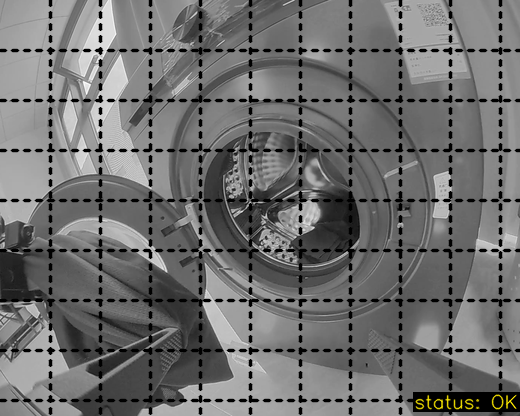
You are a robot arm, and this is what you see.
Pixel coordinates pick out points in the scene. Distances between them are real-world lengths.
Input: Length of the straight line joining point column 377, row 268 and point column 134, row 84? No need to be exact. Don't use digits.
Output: Fifty-five centimetres.
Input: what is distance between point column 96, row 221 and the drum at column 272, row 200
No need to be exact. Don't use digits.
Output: Forty-nine centimetres.
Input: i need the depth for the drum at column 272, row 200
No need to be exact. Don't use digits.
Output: Sixty-five centimetres.
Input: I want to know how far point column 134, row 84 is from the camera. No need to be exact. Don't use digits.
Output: Thirty-three centimetres.
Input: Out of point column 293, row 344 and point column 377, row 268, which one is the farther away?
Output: Point column 293, row 344.
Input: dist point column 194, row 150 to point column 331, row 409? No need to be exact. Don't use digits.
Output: Sixty-four centimetres.
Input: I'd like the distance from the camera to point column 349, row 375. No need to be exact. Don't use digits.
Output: Thirty-seven centimetres.
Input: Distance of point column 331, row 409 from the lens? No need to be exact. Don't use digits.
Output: Thirty centimetres.
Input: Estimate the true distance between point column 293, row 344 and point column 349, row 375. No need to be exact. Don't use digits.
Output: Seventeen centimetres.
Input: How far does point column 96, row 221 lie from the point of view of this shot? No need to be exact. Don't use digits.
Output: Thirty-two centimetres.
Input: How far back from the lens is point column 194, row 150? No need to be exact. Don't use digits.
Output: Thirty-four centimetres.
